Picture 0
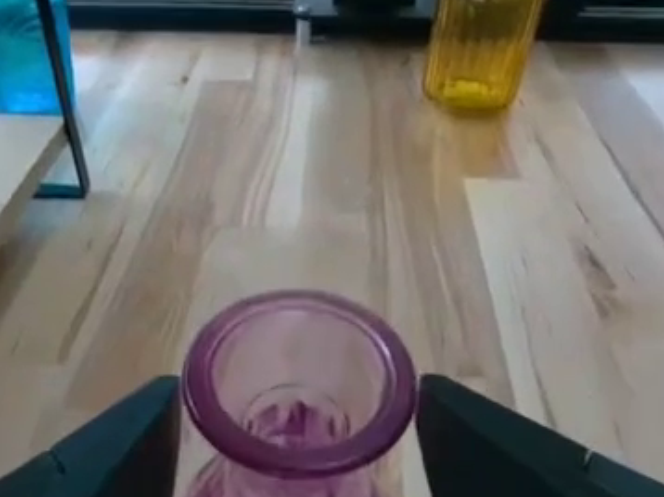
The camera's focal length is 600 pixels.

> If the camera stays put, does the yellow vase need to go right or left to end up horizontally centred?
left
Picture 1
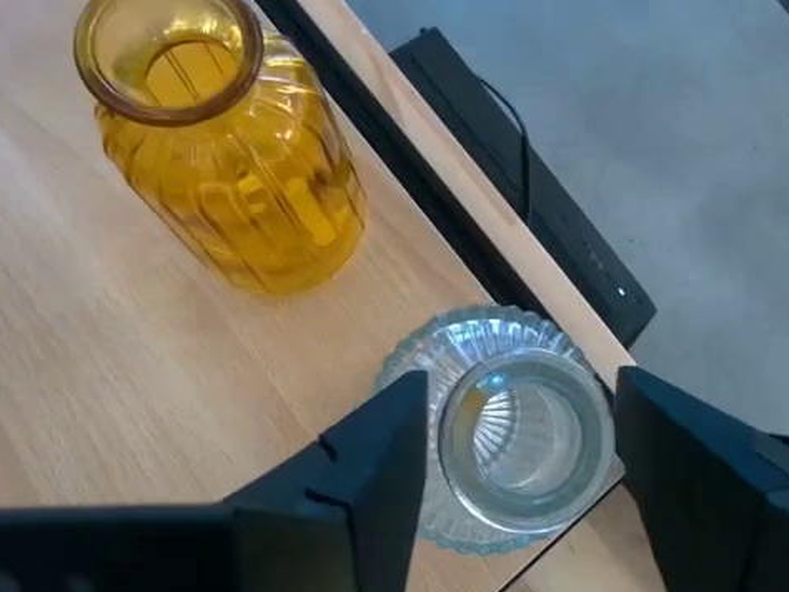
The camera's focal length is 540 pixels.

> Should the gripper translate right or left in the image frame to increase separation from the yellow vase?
right
